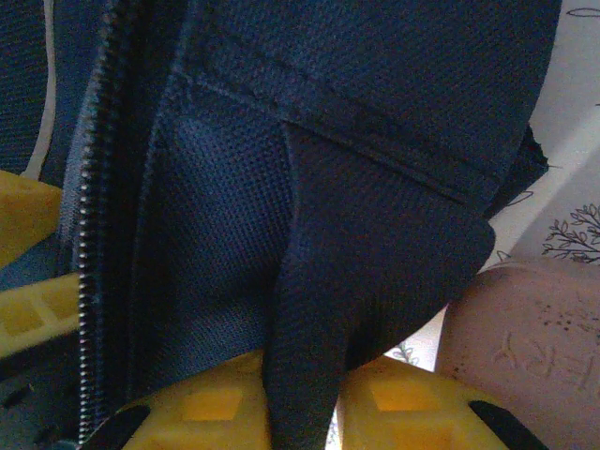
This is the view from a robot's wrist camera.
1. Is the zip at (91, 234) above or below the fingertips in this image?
above
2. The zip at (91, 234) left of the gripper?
yes
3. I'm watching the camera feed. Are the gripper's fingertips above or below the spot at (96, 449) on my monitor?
above
